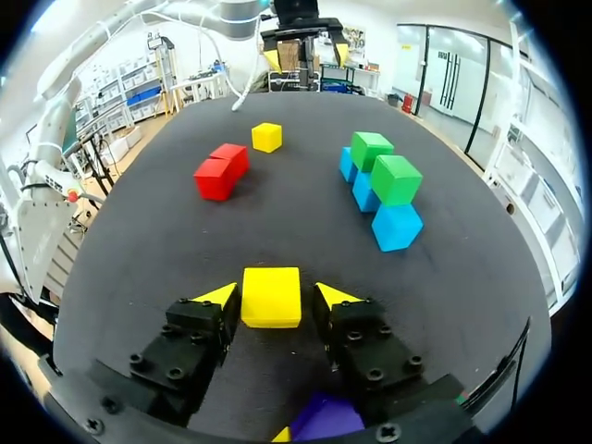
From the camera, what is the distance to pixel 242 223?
16.9cm

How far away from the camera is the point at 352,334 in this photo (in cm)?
6.4

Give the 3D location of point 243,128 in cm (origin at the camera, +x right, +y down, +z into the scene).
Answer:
(-7.0, -15.6, 32.3)

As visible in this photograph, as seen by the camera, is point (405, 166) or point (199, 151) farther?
point (199, 151)

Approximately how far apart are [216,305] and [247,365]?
5.1 centimetres

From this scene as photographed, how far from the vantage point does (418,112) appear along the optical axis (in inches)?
125.23

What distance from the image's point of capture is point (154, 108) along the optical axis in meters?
3.133

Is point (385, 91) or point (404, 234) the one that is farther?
point (385, 91)

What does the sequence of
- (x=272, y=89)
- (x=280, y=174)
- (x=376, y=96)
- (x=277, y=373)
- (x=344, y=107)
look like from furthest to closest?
1. (x=376, y=96)
2. (x=272, y=89)
3. (x=344, y=107)
4. (x=280, y=174)
5. (x=277, y=373)

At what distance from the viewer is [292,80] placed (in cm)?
292.5

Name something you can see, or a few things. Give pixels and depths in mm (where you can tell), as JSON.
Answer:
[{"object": "purple cube", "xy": [319, 419]}, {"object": "yellow cube", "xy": [270, 296], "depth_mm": 94}]

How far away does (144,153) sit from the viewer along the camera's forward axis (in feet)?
0.957

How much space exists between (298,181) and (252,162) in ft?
0.226

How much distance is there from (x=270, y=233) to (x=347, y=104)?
0.472 m

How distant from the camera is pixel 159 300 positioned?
116 millimetres

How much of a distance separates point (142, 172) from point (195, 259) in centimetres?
20.5

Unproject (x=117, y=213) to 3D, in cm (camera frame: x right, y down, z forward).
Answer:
(-21.0, -0.2, 18.1)

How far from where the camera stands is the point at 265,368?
89 millimetres
